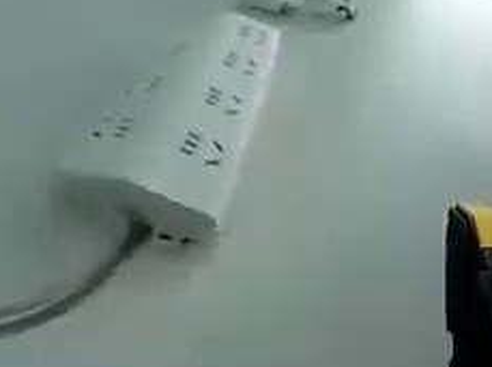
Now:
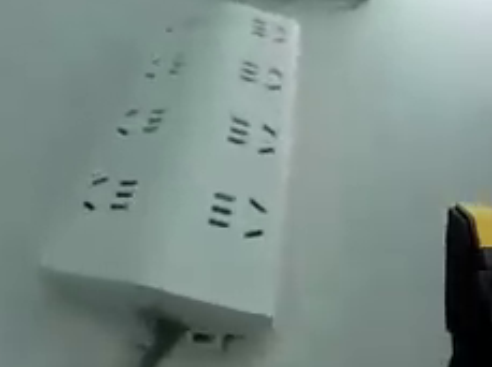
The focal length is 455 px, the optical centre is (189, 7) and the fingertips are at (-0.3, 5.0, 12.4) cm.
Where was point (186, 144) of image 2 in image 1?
[173, 100]
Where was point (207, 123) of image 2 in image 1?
[191, 89]
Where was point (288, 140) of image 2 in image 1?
[254, 111]
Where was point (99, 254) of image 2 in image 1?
[98, 161]
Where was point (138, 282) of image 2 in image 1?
[124, 178]
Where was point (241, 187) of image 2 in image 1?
[208, 132]
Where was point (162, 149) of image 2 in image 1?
[154, 102]
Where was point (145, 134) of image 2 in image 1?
[144, 92]
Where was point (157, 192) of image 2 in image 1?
[147, 127]
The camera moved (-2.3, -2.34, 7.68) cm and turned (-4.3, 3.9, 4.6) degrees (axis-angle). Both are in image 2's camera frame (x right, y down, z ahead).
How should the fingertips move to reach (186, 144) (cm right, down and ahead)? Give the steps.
In image 1: (173, 100)
Lens distortion: small
Without the rotation = (173, 100) rotated by (4.3, -3.9, -4.6) degrees = (148, 67)
Disparity in y = 67 - 144 = -77 px
Pixels from centre = 67 - 7 = 60 px
Depth = (focal length * move down - pixels from centre * move ahead) / disparity = (455 * (-2.34) - 60 * 7.68) / (-77) = (-1064.7 - 460.8) / (-77) = -1525.5 / (-77) = 19.8 cm
Right of the camera: about -0.1 cm
Down from the camera: about 6.1 cm
Offset = (right, down, depth) - fingertips = (-0.1, 6.1, 19.8) - (-0.3, 5.0, 12.4) = (0.2, 1.1, 7.4) cm
Is that point where the fingertips would close? no
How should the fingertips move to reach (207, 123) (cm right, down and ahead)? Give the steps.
In image 1: (191, 89)
Lens distortion: small
Without the rotation = (191, 89) rotated by (4.3, -3.9, -4.6) degrees = (165, 55)
Disparity in y = 55 - 123 = -68 px
Pixels from centre = 55 - 7 = 48 px
Depth = (focal length * move down - pixels from centre * move ahead) / disparity = (455 * (-2.34) - 48 * 7.68) / (-68) = (-1064.7 - 368.64) / (-68) = -1433.34 / (-68) = 21.1 cm
Right of the camera: about 0.8 cm
Down from the camera: about 5.5 cm
Offset = (right, down, depth) - fingertips = (0.8, 5.5, 21.1) - (-0.3, 5.0, 12.4) = (1.1, 0.5, 8.7) cm
Is that point where the fingertips would close? no
